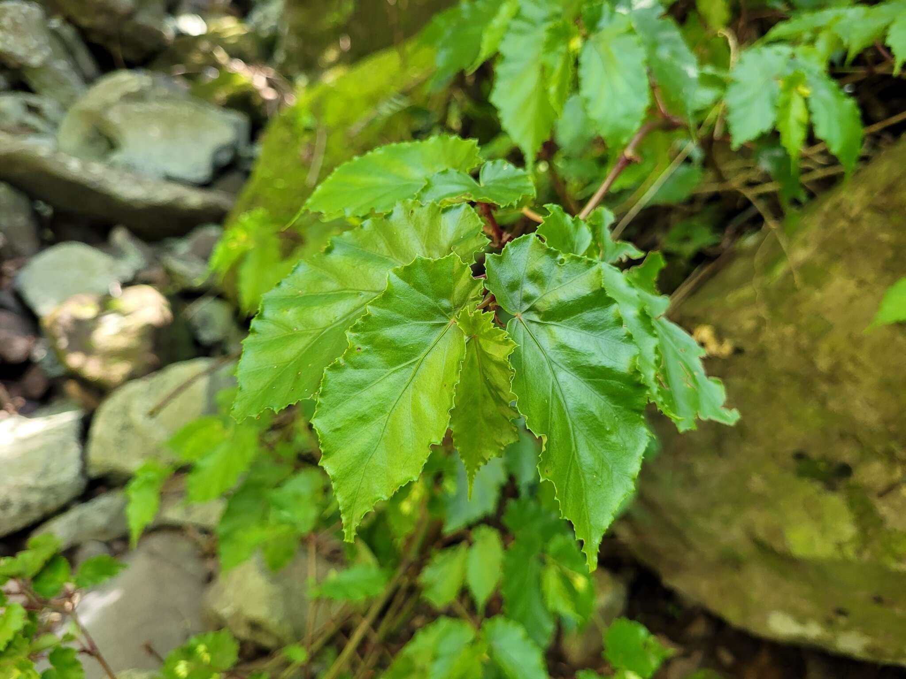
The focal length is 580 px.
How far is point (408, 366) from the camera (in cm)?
19.2
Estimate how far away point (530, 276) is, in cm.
20.1
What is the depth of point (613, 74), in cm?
27.8
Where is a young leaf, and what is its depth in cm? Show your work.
Pixel: (573, 381)
Edge pixels: (535, 237), (593, 569)
Size in pixels = √((593 − 535)² + (569 − 237)²) = 337 px
Physical size ≈ 11.1 cm
Distance = focal length × physical size ÷ size in pixels = 580 × 11.1 ÷ 337 = 19.1 cm
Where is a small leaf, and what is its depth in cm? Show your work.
Pixel: (393, 385)
Edge pixels: (344, 534), (450, 254)
Size in pixels = √((450 − 344)² + (534 − 254)²) = 299 px
Physical size ≈ 9.7 cm
Distance = focal length × physical size ÷ size in pixels = 580 × 9.7 ÷ 299 = 18.8 cm
